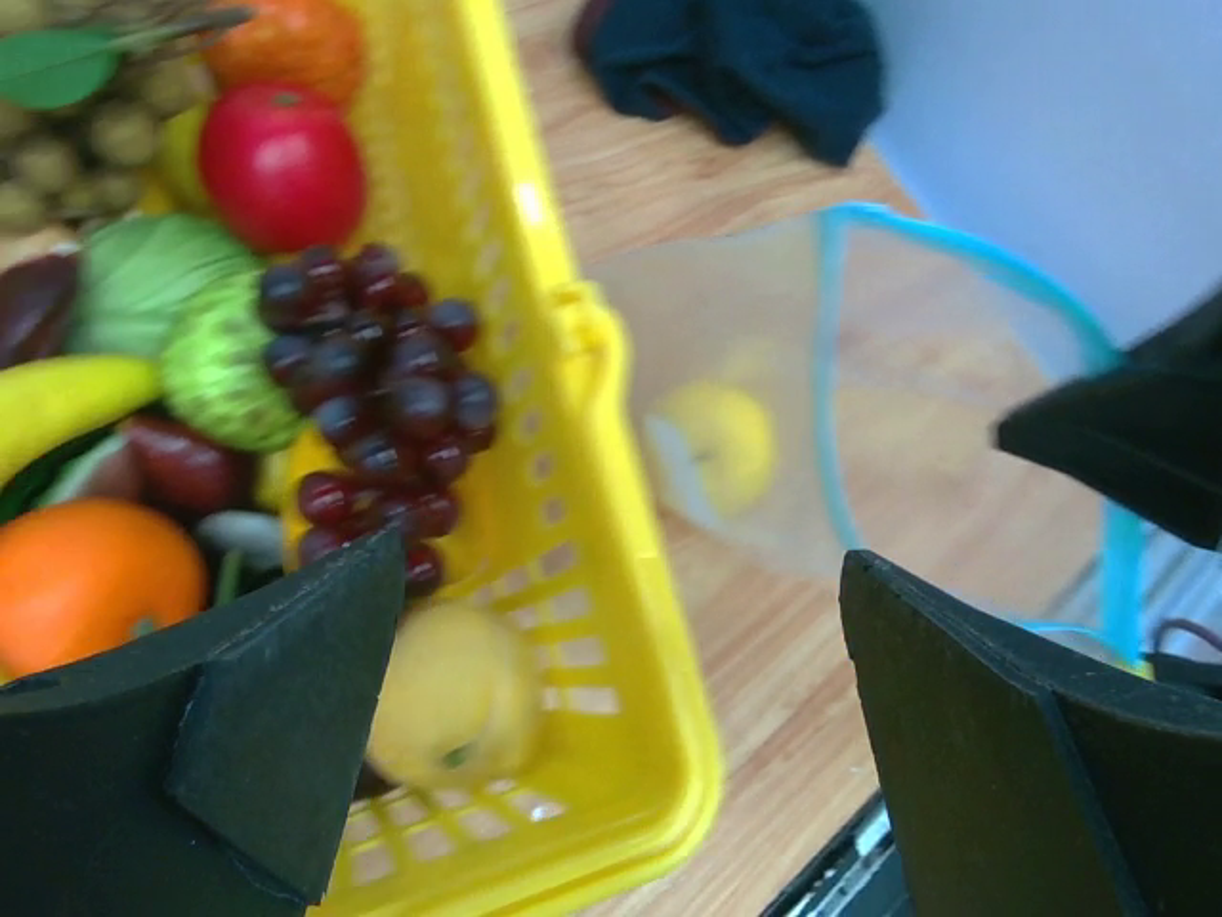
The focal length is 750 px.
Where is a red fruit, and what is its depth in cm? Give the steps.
Pixel: (281, 172)
Endpoints: (201, 168), (363, 168)
Size in the image = 363 − 201 = 162 px
Real size ≈ 7.2 cm
Distance = focal length × real size / size in the image = 750 × 7.2 / 162 = 33.3 cm
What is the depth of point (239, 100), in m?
0.341
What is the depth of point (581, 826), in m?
0.192
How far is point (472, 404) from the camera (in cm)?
24.4
